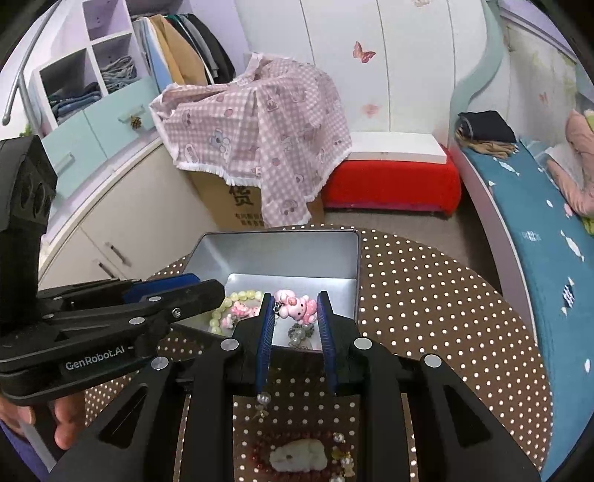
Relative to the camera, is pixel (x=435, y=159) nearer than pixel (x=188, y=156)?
No
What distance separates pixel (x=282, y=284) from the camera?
231 millimeters
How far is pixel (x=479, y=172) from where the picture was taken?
730 millimeters
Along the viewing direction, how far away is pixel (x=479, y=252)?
912 millimeters
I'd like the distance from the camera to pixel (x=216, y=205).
984 millimeters
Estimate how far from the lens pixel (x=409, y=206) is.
1126 millimeters
